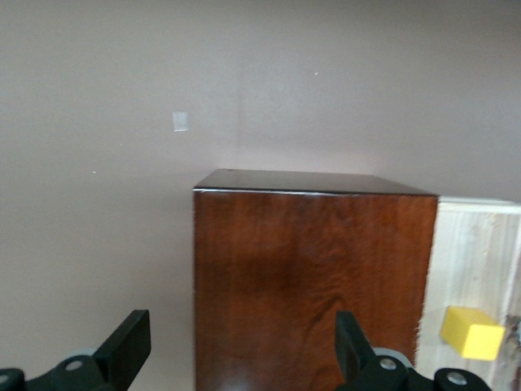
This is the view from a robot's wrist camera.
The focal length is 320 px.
Query: Compare the box seen at (309, 261) and the drawer seen at (476, 253): which is nearer the fingertips?
Result: box
Query: How far does the hand have to reach forward to get level with the block seen at (471, 332), in cm? Number only.
Result: 23.8
Query: how far left or right do the fingers have to go to be in line with the block seen at (471, 332)
(Unit: cm) Number only. Count right as positive.
Result: 28.5
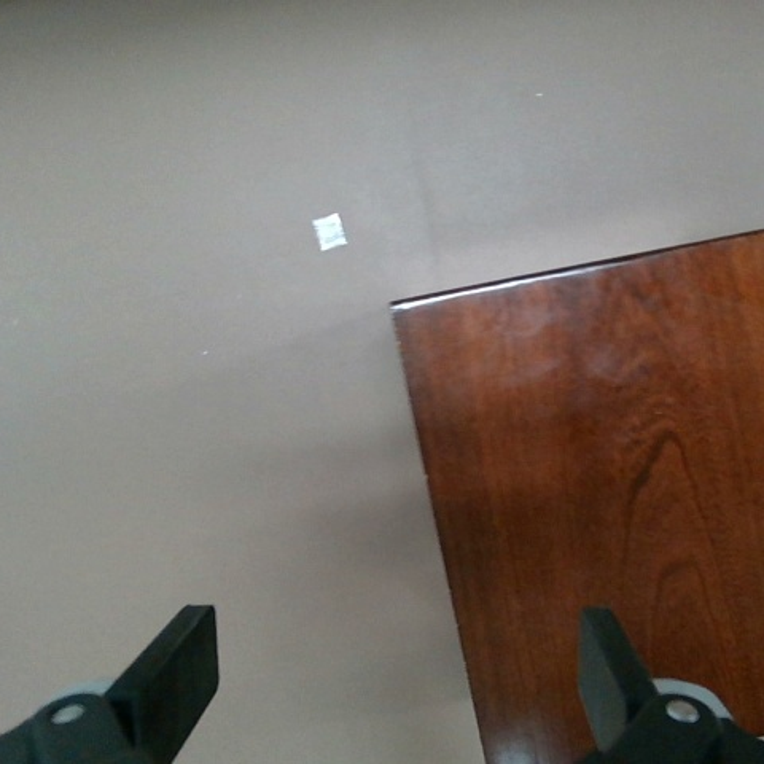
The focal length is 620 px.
Query: How far does the hand have to reach forward to get level with the box seen at (624, 494), in cm? Number only.
Result: 23.0
Query: how far left or right do the fingers have to go to be in line with the box seen at (624, 494)
(Unit: cm) Number only. Positive means right.
Result: 13.0
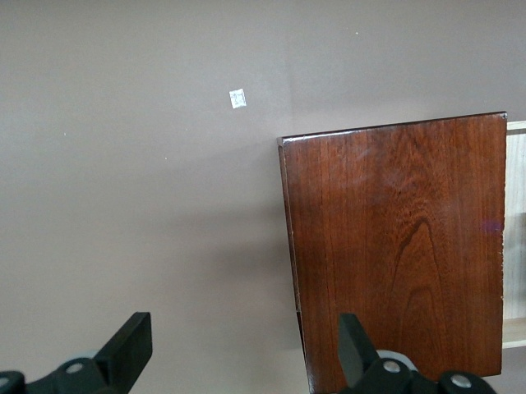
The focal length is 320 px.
Query: How far does the hand have to reach forward to get level with the box seen at (399, 237), in cm? Number only.
Result: 21.7
Query: how far left or right do the fingers have to go to be in line with the box seen at (399, 237)
(Unit: cm) Number only. Positive means right.
Result: 17.1
